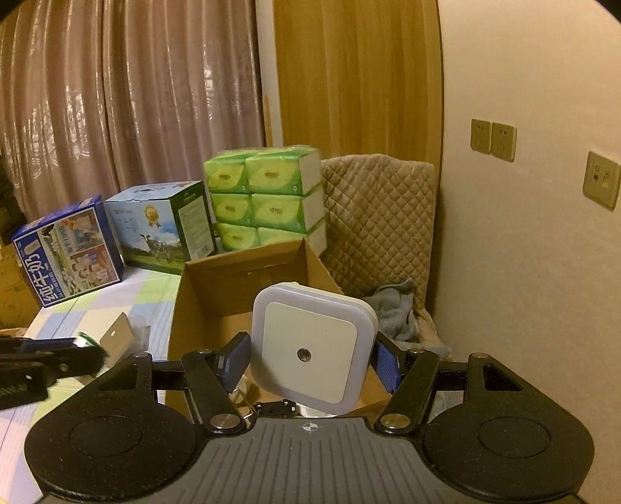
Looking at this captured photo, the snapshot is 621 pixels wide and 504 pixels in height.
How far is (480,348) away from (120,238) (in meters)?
1.098

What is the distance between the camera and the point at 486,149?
614 millimetres

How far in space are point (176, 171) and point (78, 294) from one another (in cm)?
103.7

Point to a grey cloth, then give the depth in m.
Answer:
(400, 314), 0.820 m

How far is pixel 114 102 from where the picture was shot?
1.069m

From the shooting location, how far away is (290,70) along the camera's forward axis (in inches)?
24.26

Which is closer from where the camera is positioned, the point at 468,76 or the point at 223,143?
the point at 468,76

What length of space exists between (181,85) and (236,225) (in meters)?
1.113

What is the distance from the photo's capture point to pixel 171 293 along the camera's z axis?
1.956 feet

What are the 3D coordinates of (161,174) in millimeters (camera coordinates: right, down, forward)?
(-841, -525, 1415)

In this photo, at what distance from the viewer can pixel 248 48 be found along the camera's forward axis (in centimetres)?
114.2

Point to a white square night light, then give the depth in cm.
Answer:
[313,345], 12.2 cm

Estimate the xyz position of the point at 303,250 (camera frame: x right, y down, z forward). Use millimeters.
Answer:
(-13, -30, 495)

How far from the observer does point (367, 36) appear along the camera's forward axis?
0.589 meters

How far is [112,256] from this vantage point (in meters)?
0.615

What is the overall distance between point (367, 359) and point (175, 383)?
0.249ft

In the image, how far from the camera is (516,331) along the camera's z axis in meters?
0.608

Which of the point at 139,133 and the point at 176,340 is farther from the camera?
the point at 139,133

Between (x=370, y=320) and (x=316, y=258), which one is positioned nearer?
(x=370, y=320)
